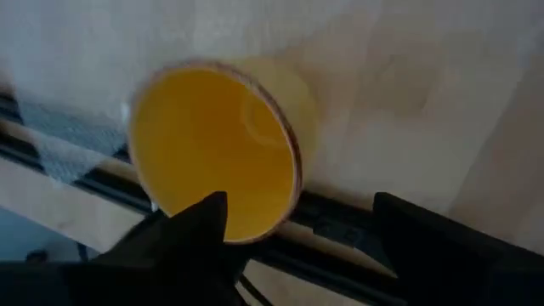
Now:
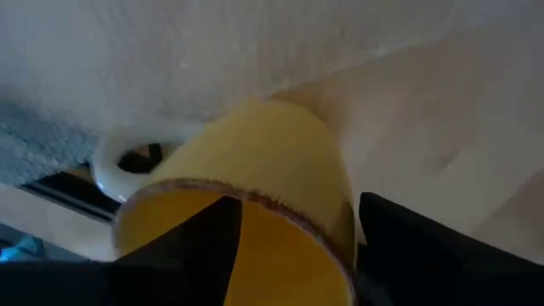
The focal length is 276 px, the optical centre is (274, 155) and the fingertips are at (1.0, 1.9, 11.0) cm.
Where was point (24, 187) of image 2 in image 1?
[76, 184]
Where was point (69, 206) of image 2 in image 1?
[110, 199]
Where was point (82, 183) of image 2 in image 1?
[127, 182]
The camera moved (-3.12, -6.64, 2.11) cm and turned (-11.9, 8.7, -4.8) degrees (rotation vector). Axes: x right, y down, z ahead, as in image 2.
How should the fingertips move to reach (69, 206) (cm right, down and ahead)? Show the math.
Same point in image 1: (110, 199)
Lens distortion: small
Corrected for the turn = (110, 199) rotated by (11.9, -8.7, 4.8) degrees = (47, 126)
Shift in y = 126 − 206 = -80 px
Pixels from centre = 126 − 155 = -29 px
Depth = (focal length × move down − pixels from centre × move ahead) / shift = (276 × (-6.64) − (-29) × 2.11) / (-80) = (-1832.64 − (-61.19)) / (-80) = -1771.45 / (-80) = 22.1 cm
Right of the camera ≈ -16.6 cm
Down from the camera ≈ 4.2 cm
From the fingertips = (right, down, depth) − fingertips = (-16.6, 4.2, 22.1) − (1.0, 1.9, 11.0) = (-17.6, 2.3, 11.1) cm
Would closing now pinch that exact spot? no
